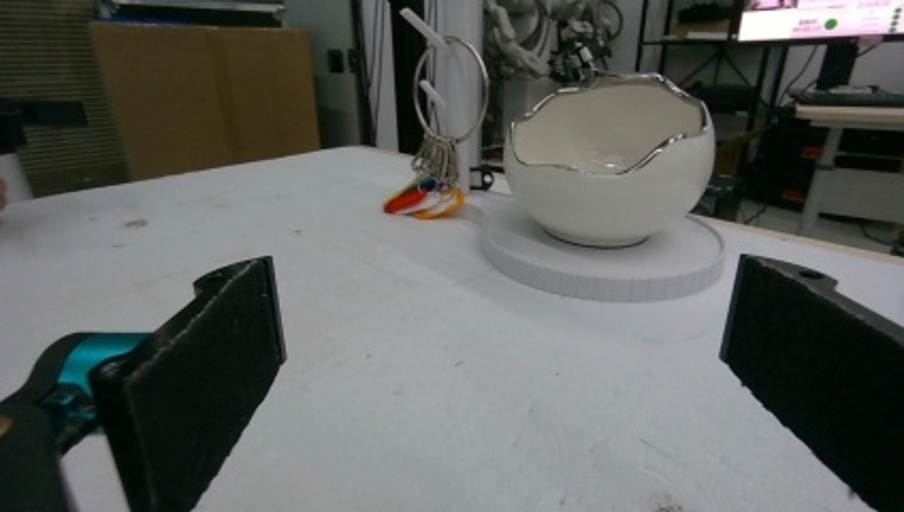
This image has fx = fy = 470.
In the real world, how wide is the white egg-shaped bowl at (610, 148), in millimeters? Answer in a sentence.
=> The width of the white egg-shaped bowl at (610, 148) is 123 mm.
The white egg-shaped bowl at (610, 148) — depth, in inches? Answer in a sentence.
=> The white egg-shaped bowl at (610, 148) appears at a camera distance of 13.9 in.
